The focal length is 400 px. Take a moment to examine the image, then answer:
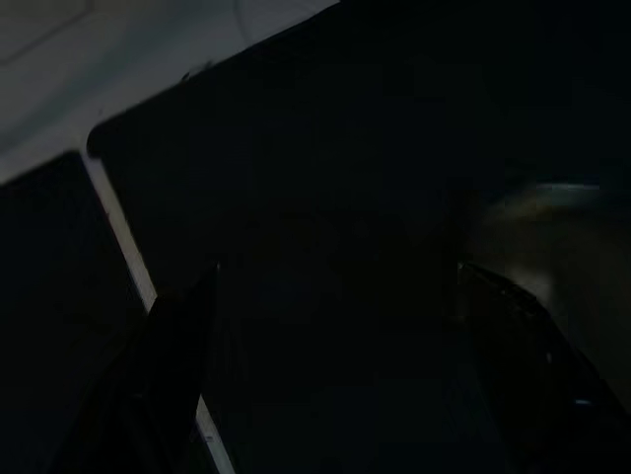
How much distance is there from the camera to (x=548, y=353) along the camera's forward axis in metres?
0.071

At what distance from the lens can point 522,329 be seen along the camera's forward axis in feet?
0.255
